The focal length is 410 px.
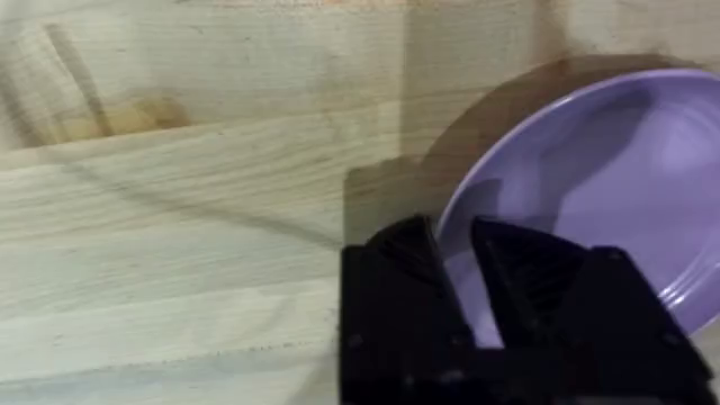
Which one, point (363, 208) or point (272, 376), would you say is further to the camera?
point (272, 376)

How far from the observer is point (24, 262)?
21.2 centimetres

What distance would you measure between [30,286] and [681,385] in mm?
280

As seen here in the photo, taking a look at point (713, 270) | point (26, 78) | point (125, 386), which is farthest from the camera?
point (125, 386)

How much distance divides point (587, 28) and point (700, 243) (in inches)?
4.98

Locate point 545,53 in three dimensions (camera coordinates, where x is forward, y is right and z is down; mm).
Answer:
(183, 84, -69)

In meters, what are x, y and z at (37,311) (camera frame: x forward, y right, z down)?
(0.225, -0.176, 0.058)

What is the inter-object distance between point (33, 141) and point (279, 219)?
116 mm

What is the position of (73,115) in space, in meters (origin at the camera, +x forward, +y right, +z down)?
(0.181, -0.126, -0.040)

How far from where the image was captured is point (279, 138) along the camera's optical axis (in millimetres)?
192

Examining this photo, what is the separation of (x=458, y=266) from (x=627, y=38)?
0.128 m

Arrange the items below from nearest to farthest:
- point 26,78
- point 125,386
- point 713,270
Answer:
point 26,78
point 713,270
point 125,386

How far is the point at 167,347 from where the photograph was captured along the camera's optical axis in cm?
24.3

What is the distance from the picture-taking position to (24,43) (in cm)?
16.8

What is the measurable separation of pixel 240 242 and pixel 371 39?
4.71 inches

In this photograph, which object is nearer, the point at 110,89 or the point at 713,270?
the point at 110,89

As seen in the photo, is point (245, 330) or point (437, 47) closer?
point (437, 47)

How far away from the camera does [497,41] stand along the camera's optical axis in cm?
18.0

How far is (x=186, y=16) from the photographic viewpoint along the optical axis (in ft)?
0.549

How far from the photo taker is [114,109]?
0.181 metres

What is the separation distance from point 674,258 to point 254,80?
0.228 meters

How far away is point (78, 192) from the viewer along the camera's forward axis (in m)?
0.197

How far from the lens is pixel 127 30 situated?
168mm
